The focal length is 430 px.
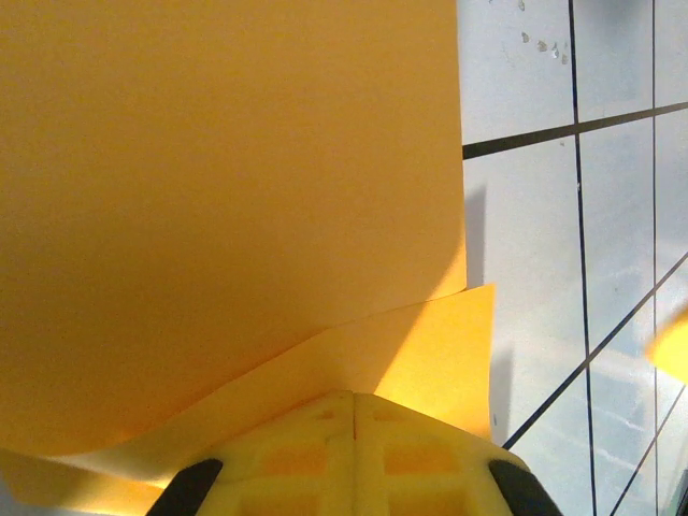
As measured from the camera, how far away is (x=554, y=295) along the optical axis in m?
0.161

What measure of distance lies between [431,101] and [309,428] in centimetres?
8.0

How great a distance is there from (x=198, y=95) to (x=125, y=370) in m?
0.044

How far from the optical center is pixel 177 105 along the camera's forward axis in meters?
0.066

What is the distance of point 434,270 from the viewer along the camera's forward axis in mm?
107

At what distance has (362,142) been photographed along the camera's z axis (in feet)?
0.296

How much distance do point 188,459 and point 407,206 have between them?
6.8 cm

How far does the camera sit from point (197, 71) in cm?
6.8

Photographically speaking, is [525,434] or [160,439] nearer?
[160,439]

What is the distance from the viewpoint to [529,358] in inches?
6.00

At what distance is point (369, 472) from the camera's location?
0.201 ft

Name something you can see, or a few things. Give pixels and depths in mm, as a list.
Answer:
- paper (216, 161): 71 mm

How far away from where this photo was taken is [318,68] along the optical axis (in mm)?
82

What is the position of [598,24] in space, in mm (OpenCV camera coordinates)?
(104, -96, 171)

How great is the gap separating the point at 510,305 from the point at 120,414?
118 millimetres

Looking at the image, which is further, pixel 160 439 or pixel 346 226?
pixel 346 226

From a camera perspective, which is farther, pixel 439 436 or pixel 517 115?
pixel 517 115

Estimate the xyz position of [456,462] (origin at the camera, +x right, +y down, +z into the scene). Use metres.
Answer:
(0.017, 0.031, 0.064)
